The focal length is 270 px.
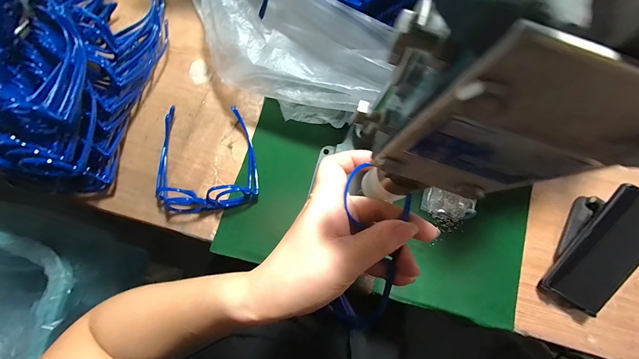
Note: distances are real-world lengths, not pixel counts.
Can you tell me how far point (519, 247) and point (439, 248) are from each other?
119 mm

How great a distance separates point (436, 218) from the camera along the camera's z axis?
1.272 ft

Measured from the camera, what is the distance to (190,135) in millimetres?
396

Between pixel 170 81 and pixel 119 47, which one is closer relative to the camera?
pixel 119 47

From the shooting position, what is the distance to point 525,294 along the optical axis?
378 mm

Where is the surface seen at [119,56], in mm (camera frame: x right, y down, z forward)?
(-268, -164, 362)

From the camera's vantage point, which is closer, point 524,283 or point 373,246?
point 373,246

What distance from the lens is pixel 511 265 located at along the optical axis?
1.265ft

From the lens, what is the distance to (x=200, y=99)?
0.405 m

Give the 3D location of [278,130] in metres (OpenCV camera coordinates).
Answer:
(-0.060, -0.072, 0.397)

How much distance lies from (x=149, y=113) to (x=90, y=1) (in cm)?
18.6

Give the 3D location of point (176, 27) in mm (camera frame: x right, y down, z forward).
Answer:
(-225, -239, 425)

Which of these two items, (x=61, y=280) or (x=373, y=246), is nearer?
(x=373, y=246)

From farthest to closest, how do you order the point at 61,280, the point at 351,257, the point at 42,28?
the point at 61,280, the point at 42,28, the point at 351,257

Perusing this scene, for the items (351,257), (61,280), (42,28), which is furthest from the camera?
(61,280)

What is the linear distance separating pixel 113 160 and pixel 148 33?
19.2 cm

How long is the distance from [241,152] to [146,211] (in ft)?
0.490

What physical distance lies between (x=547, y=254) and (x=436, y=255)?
0.164 m

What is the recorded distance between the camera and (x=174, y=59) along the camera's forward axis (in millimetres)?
416

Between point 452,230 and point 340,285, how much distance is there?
29.0 cm

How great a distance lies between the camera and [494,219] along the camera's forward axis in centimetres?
39.0

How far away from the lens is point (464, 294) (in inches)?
14.78

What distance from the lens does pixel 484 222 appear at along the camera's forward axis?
0.389 m
